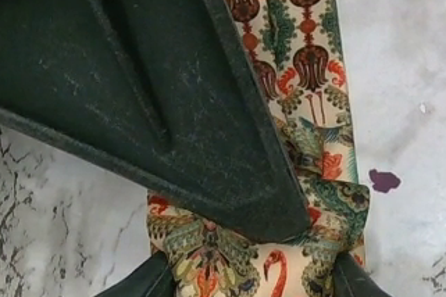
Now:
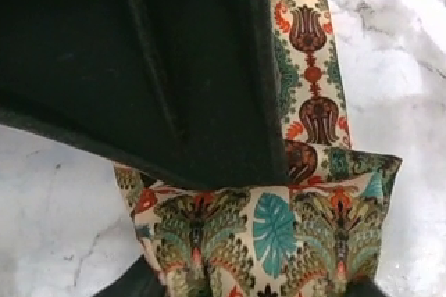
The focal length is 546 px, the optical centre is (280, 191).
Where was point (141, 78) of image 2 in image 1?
moved
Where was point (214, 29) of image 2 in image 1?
moved
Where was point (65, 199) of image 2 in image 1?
hidden
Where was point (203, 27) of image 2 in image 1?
moved
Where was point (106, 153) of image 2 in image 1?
moved
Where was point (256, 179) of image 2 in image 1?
moved
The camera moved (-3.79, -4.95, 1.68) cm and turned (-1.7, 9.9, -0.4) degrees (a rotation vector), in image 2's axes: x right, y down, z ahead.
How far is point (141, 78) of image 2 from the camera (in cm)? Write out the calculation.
In image 1: it moved, so can't triangulate
Estimated depth: about 11.0 cm
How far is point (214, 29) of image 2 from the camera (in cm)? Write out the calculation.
In image 1: it moved, so can't triangulate
Estimated depth: about 10.8 cm
